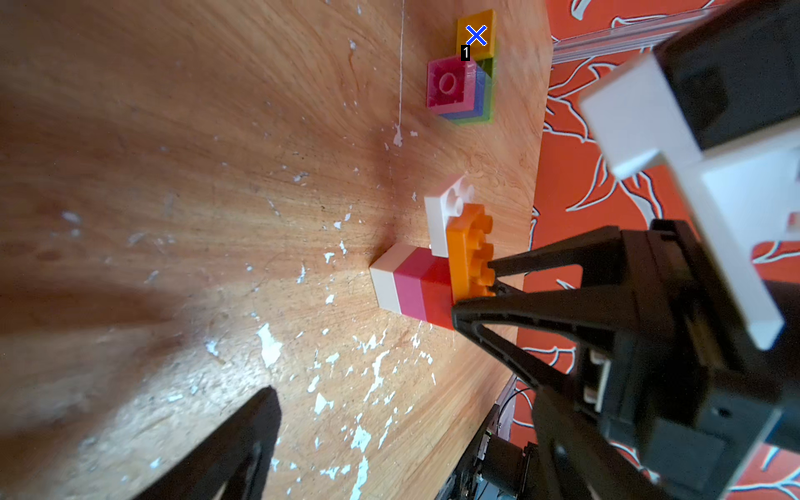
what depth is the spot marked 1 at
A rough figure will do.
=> 24 cm
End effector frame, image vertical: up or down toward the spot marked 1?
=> up
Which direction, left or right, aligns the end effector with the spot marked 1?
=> right
